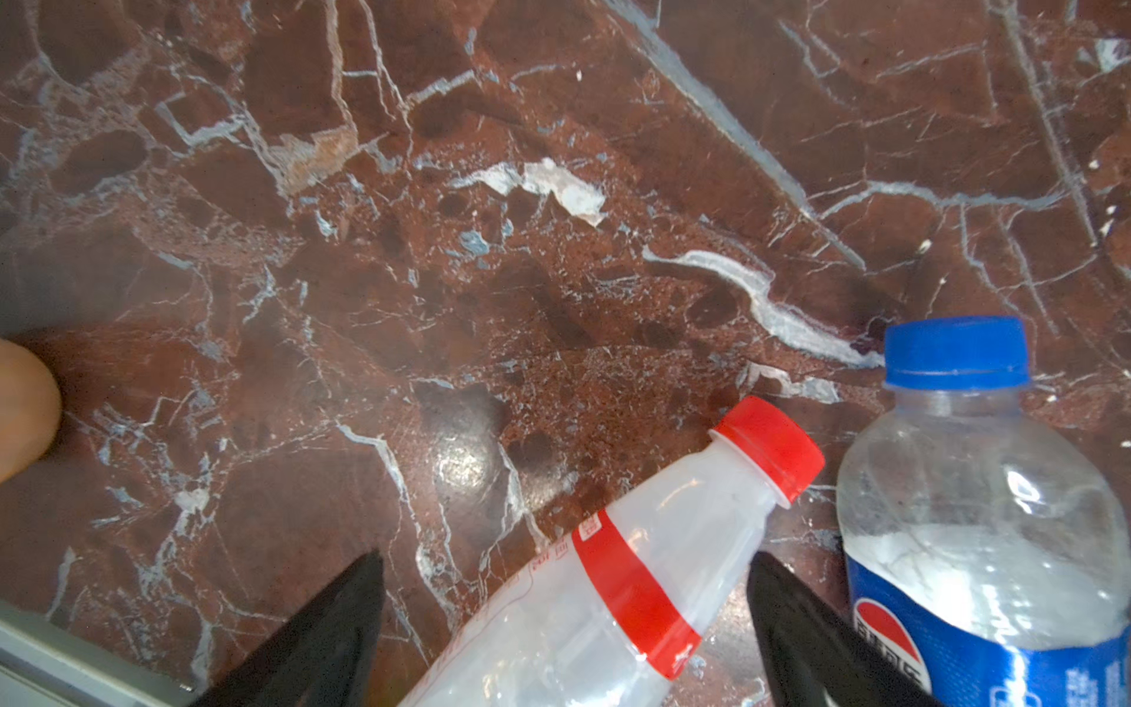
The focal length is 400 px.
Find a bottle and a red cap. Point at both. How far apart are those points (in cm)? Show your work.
Bottle: pixel (591, 627), depth: about 11.1 cm
Red cap: pixel (756, 425), depth: about 12.2 cm
Offset in the image plane: about 7.2 cm
Depth offset = 12.2 - 11.1 = 1.1 cm
Total distance = sqrt(offset in the image plane^2 + depth offset^2) = sqrt(7.2^2 + 1.1^2) = 7.3 cm
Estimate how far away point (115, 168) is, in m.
0.15
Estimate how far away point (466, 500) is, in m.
0.15
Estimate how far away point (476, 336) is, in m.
0.15
